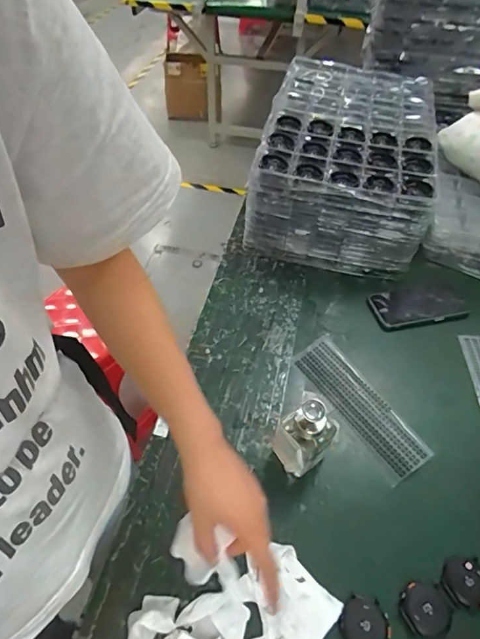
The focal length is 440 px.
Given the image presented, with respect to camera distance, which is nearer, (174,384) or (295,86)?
(174,384)

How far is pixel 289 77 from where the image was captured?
94.9 centimetres

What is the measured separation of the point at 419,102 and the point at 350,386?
65.5 centimetres

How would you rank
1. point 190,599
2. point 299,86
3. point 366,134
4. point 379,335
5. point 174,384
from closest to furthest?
1. point 174,384
2. point 190,599
3. point 379,335
4. point 366,134
5. point 299,86

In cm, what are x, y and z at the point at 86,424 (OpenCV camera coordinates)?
(-15.0, 10.2, 42.5)

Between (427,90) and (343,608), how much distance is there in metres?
0.970

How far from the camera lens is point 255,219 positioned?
31.06 inches

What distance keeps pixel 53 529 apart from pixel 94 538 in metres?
0.080

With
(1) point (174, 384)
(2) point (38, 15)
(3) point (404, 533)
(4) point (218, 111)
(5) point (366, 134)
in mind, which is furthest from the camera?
(4) point (218, 111)

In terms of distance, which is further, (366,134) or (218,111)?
(218,111)

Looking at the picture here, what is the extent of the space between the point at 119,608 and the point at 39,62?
495 mm

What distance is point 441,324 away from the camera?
0.731m

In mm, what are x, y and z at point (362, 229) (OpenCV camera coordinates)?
(207, -151, 745)

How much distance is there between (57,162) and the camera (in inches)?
10.64

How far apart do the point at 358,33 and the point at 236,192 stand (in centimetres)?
91.8

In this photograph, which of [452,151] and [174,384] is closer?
[174,384]

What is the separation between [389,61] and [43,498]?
3.898 ft

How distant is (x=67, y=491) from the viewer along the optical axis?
15.54 inches

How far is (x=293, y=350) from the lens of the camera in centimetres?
69.4

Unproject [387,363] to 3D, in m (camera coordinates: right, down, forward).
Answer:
(0.235, 0.071, 0.702)

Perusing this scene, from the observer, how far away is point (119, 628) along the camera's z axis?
1.458 feet

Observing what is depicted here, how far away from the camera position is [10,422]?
0.950 ft

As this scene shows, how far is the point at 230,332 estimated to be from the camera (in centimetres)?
70.5
